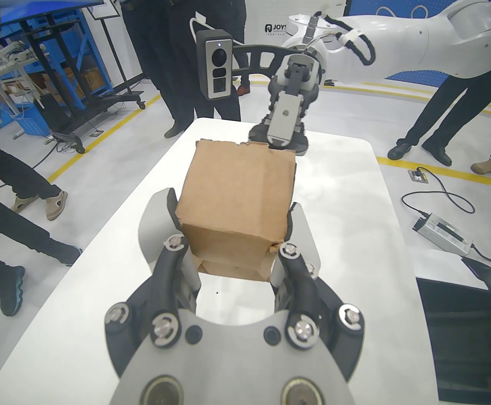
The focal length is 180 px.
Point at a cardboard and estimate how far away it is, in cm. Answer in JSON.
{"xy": [234, 204], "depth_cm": 11.2}
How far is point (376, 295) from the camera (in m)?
0.284
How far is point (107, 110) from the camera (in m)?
2.303
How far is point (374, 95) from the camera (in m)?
2.212
